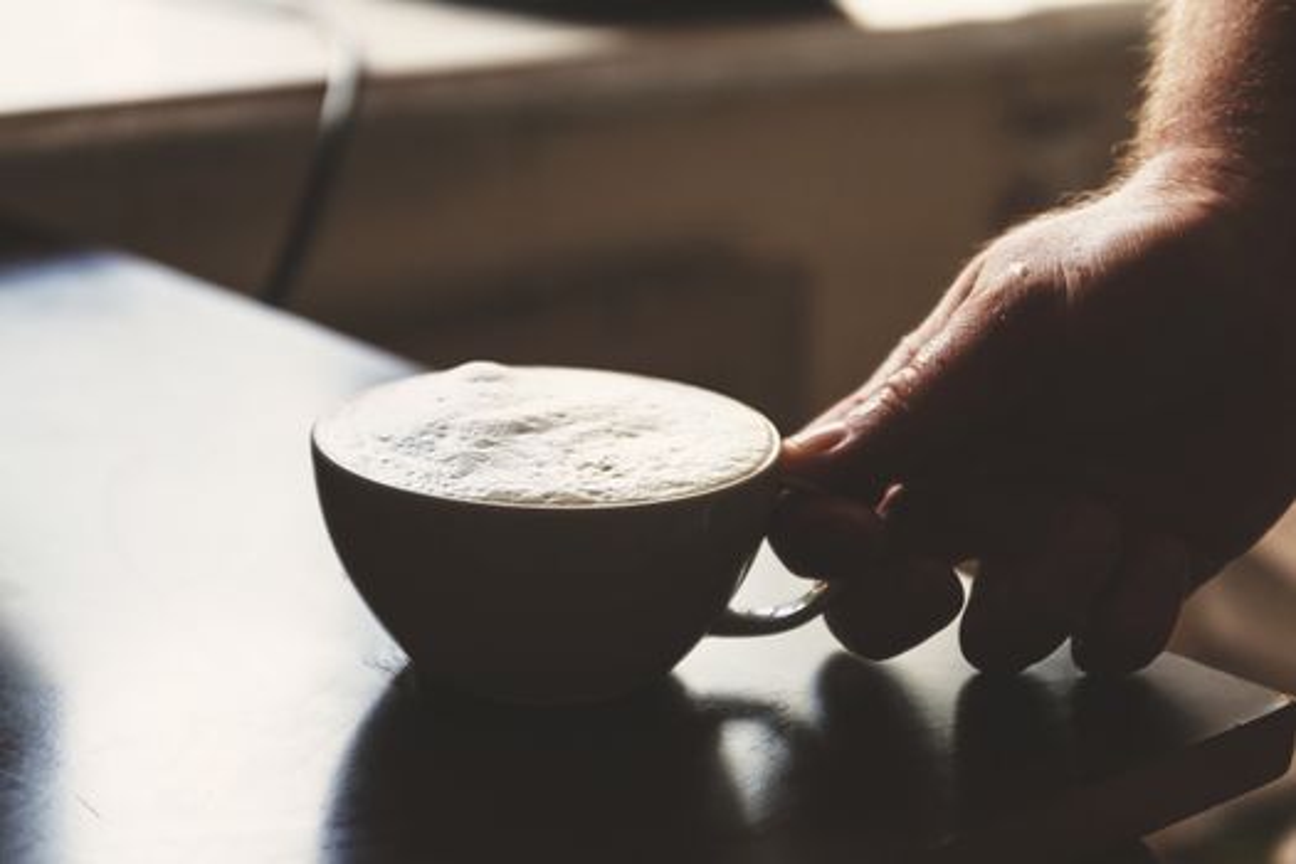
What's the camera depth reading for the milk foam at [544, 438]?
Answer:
661 millimeters
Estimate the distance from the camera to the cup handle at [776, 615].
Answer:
683 millimeters
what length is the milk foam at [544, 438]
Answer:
103 millimeters
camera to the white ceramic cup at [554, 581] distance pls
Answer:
633 millimeters
